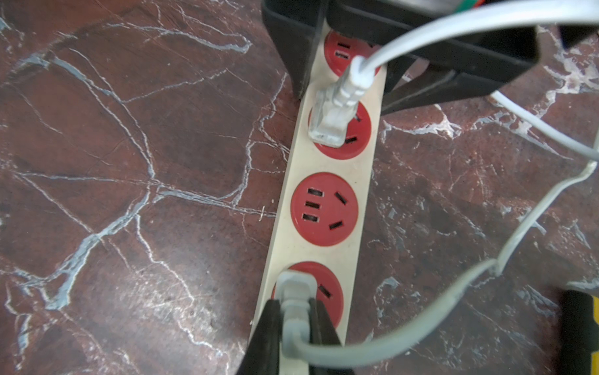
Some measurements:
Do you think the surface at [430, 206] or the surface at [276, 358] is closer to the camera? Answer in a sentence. The surface at [276, 358] sits closer.
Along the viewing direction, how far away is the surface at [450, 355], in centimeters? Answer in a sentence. It's 15.3 cm away.
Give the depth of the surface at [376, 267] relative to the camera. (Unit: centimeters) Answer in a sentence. The surface at [376, 267] sits about 15.2 cm away.
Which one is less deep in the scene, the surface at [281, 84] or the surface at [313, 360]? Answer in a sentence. The surface at [313, 360] is closer.
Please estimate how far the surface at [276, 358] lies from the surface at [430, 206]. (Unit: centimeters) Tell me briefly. Best guess: 14.6 cm.
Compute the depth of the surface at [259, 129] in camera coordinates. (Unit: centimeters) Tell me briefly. Around 15.0 cm.
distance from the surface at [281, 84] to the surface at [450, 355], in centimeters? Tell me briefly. Approximately 20.8 cm.
